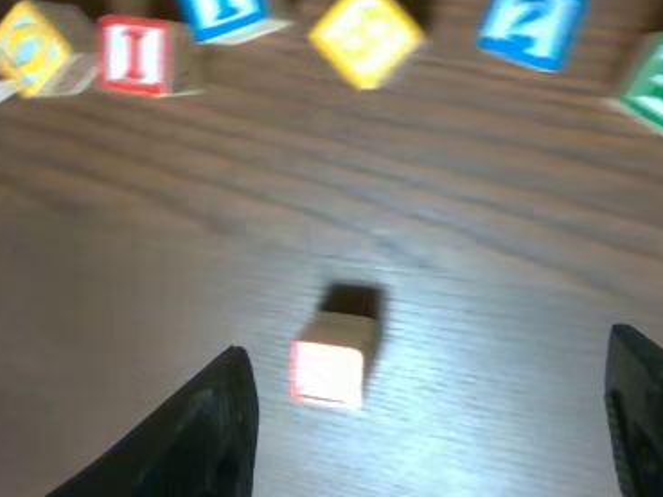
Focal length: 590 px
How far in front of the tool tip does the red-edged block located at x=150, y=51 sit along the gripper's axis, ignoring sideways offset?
15.7 cm forward.
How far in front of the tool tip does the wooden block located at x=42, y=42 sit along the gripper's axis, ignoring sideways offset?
16.4 cm forward.
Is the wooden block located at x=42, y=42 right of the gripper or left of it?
Left.
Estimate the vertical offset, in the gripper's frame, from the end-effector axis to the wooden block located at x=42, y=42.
Go 2.1 cm up.
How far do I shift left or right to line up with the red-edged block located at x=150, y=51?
I'd say 10.5 cm to the left.
